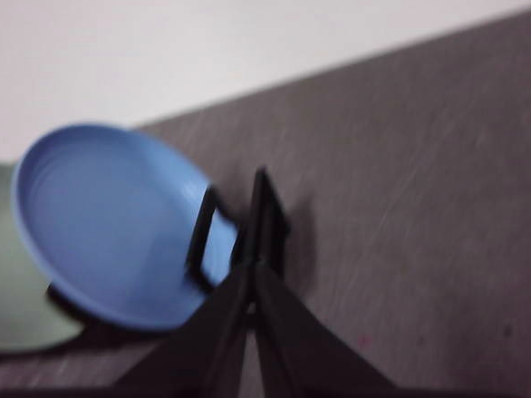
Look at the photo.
My fingers vs the blue plate @ (116,221): how far apart, left to right? Report lengths in cm. Answer in a sentence. Centering the tool tip on the blue plate @ (116,221) calls for a sideways translation of 11.5 centimetres to the left.
Depth estimate for the blue plate @ (116,221), please. Report lengths in cm. Answer in a sentence. Along the camera's viewing axis, the blue plate @ (116,221) is 35.3 centimetres out.
